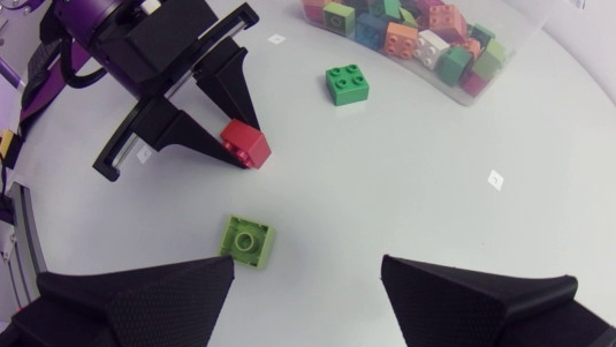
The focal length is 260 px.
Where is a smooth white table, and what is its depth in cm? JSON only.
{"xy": [436, 232], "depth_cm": 18.9}
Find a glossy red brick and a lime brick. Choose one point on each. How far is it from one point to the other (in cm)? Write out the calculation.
Glossy red brick: at (246, 143), depth ~ 19.0 cm
Lime brick: at (249, 241), depth ~ 18.7 cm
Difference across the image ~ 7.3 cm
Depth difference = 19.0 - 18.7 = 0.3 cm
Distance = sqrt(difference across the image**2 + depth difference**2) = sqrt(7.3**2 + 0.3**2) = 7.3 cm
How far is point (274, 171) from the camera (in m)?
0.214
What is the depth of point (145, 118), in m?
0.134
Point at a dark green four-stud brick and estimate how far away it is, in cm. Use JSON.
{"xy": [347, 83], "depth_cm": 21.2}
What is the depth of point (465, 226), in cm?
18.8
